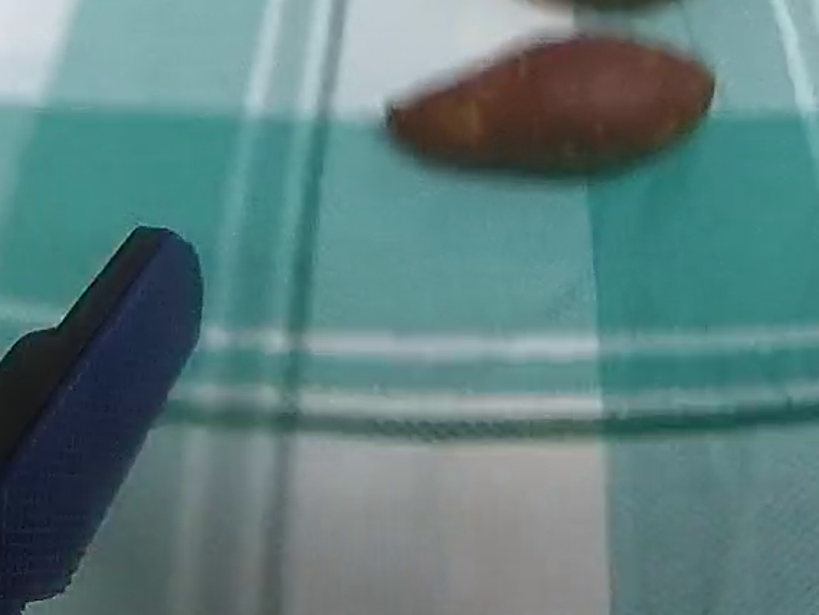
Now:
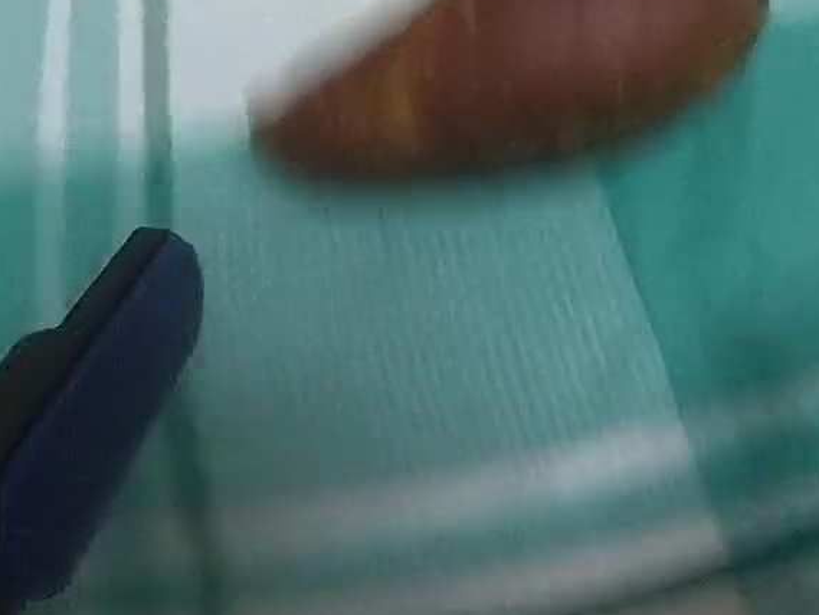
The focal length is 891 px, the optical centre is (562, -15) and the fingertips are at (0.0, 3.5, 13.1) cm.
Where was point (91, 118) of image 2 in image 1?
[283, 92]
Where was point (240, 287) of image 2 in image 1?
[352, 205]
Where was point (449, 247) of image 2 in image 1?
[487, 206]
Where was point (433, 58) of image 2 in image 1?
[497, 94]
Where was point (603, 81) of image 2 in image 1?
[591, 129]
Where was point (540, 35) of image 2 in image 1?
[560, 93]
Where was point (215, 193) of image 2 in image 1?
[355, 146]
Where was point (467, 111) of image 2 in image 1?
[512, 130]
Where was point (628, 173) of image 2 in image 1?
[603, 186]
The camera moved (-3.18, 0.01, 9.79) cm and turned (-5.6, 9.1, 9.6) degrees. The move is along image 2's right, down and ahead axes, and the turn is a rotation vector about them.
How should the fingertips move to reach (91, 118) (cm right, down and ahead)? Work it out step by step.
Same point in image 1: (283, 92)
Lens distortion: too large to triangulate
Depth ≈ 15.4 cm
Right of the camera ≈ -9.1 cm
Down from the camera ≈ 2.6 cm
From the fingertips = (right, down, depth) - fingertips = (-9.1, 2.6, 15.4) - (0.0, 3.5, 13.1) = (-9.1, -0.9, 2.3) cm
If I closed now, would that point be between the fingertips? no
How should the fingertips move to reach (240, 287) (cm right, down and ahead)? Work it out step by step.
Same point in image 1: (352, 205)
Lens distortion: too large to triangulate
Depth ≈ 13.7 cm
Right of the camera ≈ -5.4 cm
Down from the camera ≈ 5.1 cm
From the fingertips = (right, down, depth) - fingertips = (-5.4, 5.1, 13.7) - (0.0, 3.5, 13.1) = (-5.4, 1.6, 0.6) cm
If I closed now, would that point be between the fingertips? no
